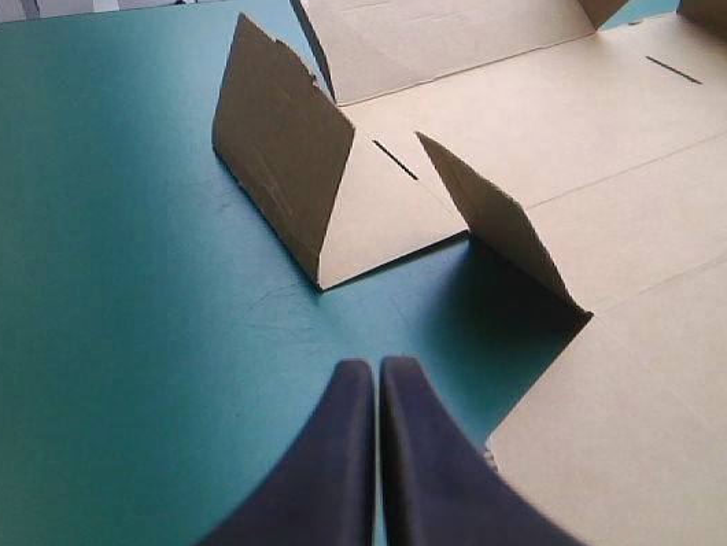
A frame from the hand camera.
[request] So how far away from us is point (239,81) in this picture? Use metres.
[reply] Roughly 0.442 metres.
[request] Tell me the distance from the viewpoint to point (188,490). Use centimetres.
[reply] I'd say 29.4 centimetres.
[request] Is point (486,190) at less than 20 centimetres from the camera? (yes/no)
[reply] no
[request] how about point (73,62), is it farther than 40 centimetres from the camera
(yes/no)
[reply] yes
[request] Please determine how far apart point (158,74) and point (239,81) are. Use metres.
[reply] roughly 0.178 metres
